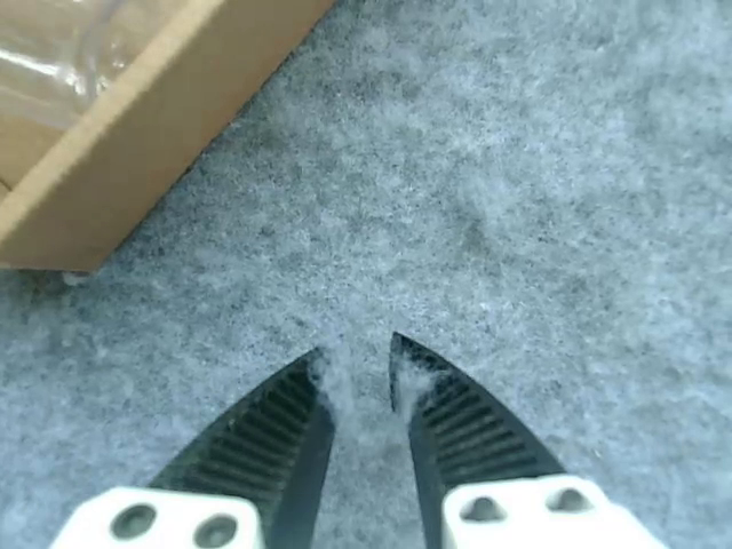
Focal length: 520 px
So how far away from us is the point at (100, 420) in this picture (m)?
0.135

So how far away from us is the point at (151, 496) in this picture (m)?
0.074

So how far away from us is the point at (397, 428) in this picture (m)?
0.132

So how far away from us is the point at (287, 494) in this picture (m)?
0.085

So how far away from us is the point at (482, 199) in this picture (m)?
0.134

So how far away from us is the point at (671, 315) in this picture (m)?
0.131

